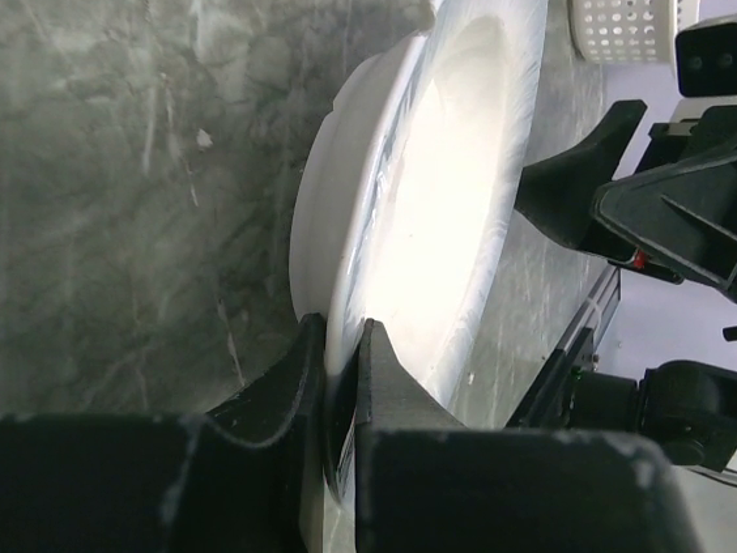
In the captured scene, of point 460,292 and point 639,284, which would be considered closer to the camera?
point 460,292

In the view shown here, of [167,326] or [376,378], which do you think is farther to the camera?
[167,326]

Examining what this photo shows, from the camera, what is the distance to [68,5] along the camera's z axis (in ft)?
0.408

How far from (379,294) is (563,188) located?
0.495 feet

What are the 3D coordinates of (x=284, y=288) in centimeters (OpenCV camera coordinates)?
(-3.2, 0.4, 19.3)

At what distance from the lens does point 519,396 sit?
1.399ft

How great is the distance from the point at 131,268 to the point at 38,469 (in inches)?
4.80

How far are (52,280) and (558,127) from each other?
0.435 m

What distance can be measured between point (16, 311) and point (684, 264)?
253 mm

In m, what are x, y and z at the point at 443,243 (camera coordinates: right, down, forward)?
(0.035, -0.015, 0.236)

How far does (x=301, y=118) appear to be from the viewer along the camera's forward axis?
0.193 m

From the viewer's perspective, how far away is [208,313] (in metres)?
0.166

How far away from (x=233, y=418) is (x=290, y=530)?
0.020m

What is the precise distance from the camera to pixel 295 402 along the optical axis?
86 mm

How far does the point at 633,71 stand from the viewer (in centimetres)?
61.3

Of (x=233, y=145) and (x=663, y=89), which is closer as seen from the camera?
(x=233, y=145)

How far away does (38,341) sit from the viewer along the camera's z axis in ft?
0.413

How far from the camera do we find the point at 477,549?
1.15 inches

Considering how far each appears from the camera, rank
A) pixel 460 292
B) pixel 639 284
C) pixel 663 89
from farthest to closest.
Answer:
1. pixel 639 284
2. pixel 663 89
3. pixel 460 292

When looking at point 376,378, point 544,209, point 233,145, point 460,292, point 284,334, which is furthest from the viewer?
point 544,209

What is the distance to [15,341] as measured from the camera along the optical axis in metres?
0.122

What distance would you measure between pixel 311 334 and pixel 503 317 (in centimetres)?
28.2

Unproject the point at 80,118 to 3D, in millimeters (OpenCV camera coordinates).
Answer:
(-74, -40, 129)
